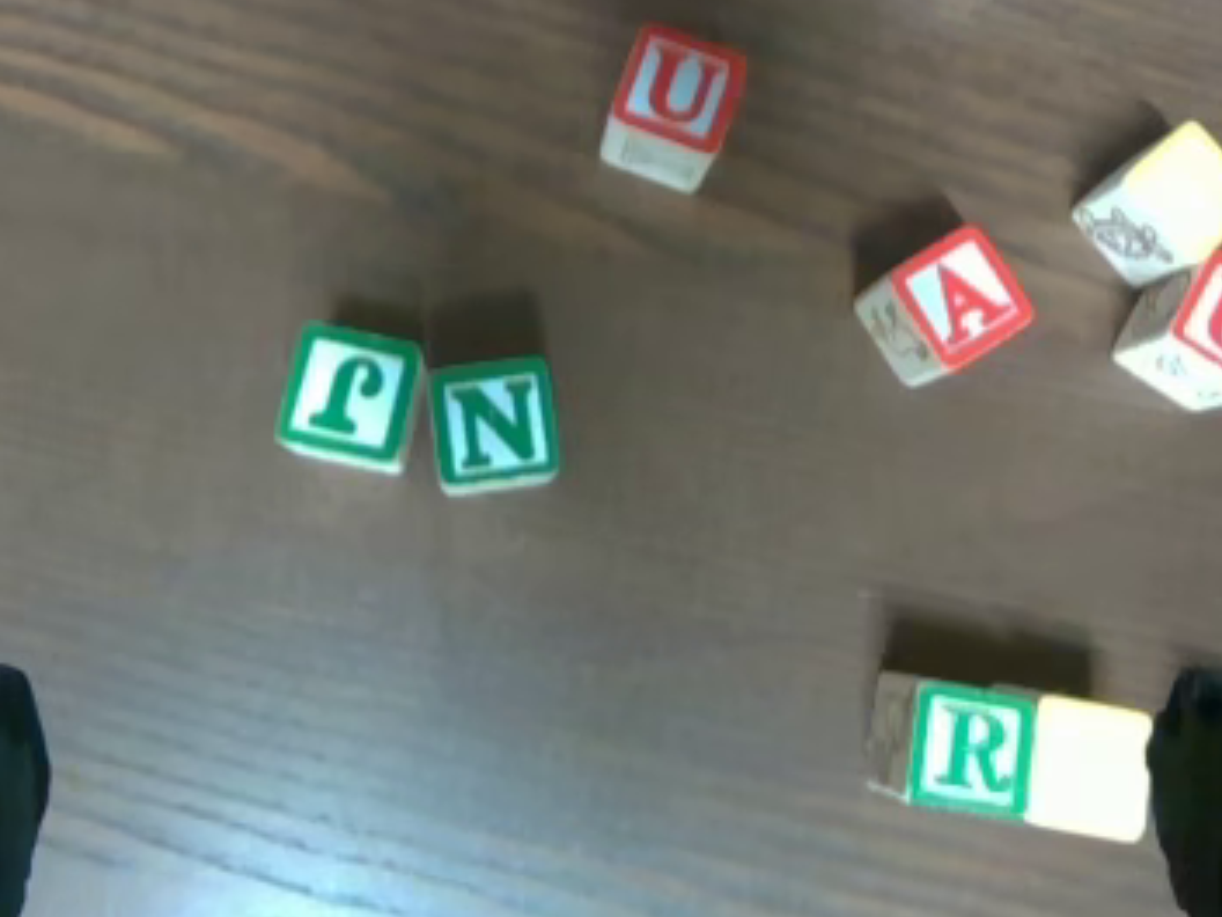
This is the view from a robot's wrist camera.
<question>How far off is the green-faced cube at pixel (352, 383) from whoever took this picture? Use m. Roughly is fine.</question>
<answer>0.27 m</answer>
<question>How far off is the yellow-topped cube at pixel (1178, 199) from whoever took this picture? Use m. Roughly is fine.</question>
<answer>0.30 m</answer>
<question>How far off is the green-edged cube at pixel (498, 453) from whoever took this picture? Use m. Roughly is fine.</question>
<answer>0.27 m</answer>
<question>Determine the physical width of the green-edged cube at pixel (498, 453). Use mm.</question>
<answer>29 mm</answer>
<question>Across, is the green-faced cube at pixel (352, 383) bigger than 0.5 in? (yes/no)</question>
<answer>yes</answer>
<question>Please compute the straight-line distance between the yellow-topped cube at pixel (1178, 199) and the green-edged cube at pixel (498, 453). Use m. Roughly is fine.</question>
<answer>0.19 m</answer>
